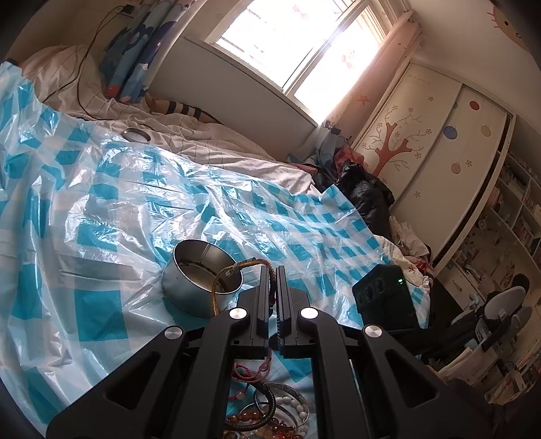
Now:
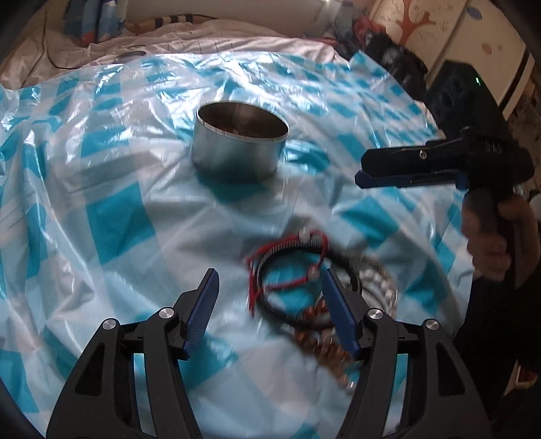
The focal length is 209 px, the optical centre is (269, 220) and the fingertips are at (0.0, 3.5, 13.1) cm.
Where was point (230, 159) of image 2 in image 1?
[190, 299]
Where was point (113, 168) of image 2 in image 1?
[102, 269]
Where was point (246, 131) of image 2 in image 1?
[208, 273]
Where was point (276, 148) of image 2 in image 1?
[229, 298]
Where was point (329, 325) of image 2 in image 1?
[249, 428]
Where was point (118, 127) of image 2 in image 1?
[110, 227]
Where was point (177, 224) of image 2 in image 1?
[145, 336]
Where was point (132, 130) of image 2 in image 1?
[121, 236]
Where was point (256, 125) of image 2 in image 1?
[218, 268]
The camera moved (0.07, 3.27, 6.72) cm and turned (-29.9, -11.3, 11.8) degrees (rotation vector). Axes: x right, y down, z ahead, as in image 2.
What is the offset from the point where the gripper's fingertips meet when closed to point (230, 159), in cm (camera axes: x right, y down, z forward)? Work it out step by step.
Same point in image 1: (190, 299)
Lens distortion: too large to triangulate
Depth ≈ 17.6 cm
Right of the camera ≈ -3.4 cm
Down from the camera ≈ -5.4 cm
From the fingertips = (right, down, depth) - fingertips = (-3.4, -5.4, 17.6) - (0.0, 3.5, 13.1) = (-3.4, -8.9, 4.5) cm
Between the fingers? no
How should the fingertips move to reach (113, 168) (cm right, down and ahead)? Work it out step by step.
Same point in image 1: (102, 269)
Lens distortion: large, but it has little effect on this depth
Without the rotation = (102, 269) rotated by (29.9, 11.3, -11.8) degrees = (164, 184)
Shift in x = 164 - 113 = 51 px
Pixels from centre = 164 - 269 = -105 px
Depth = (focal length × move right - pixels from centre × move ahead) / shift = (209 × 0.07 - (-105) × 6.72) / 51 = (14.63 - (-705.6)) / 51 = 720.23 / 51 = 14.1 cm
Right of the camera ≈ -13.6 cm
Down from the camera ≈ -4.6 cm
From the fingertips = (right, down, depth) - fingertips = (-13.6, -4.6, 14.1) - (0.0, 3.5, 13.1) = (-13.6, -8.1, 1.0) cm
Between the fingers? no
